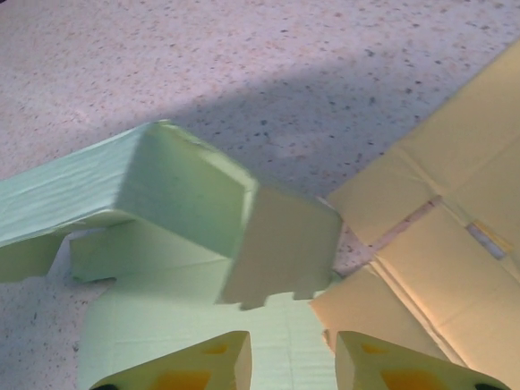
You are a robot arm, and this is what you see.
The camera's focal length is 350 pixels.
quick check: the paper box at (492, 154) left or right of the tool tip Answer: right
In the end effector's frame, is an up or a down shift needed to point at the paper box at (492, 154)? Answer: up
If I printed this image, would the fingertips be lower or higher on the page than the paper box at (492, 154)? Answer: lower
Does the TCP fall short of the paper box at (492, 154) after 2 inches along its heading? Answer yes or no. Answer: yes
